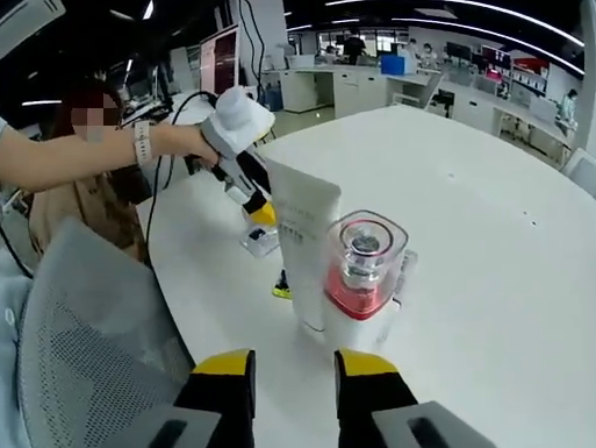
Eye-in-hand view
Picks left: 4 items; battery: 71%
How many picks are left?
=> There are 4 items left to pick.
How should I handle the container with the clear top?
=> Grip it gently around its body and keep it upright so it doesn't tip over.
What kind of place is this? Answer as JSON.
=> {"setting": "office or lab workspace"}
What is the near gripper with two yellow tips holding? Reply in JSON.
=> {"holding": null}
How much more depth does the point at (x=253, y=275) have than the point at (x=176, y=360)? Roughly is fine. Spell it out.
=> eight centimetres
